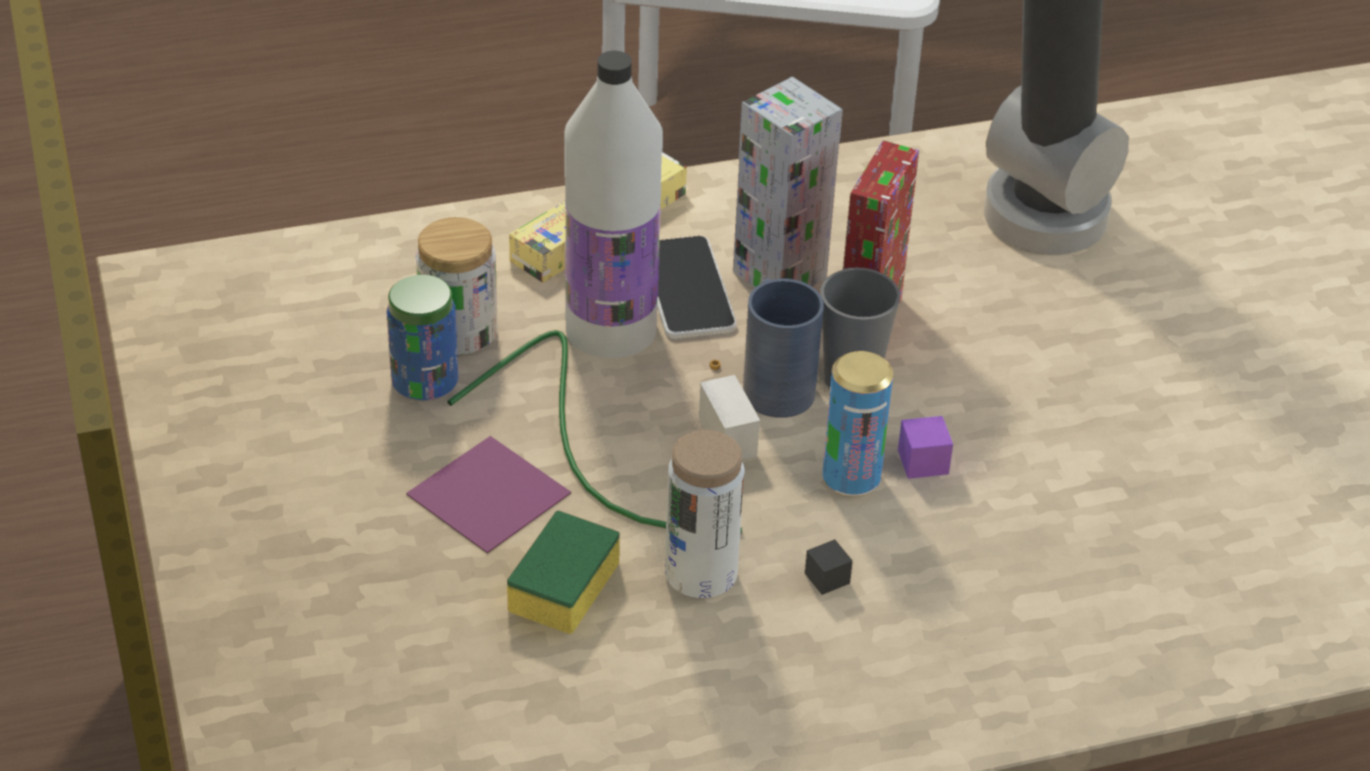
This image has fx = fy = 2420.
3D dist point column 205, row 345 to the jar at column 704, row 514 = 1.9ft
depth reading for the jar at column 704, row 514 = 6.5ft
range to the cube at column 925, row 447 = 7.1ft
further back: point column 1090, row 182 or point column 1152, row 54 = point column 1152, row 54
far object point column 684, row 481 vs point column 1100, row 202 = point column 1100, row 202
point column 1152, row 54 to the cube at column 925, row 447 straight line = 5.9ft
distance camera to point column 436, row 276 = 7.3ft
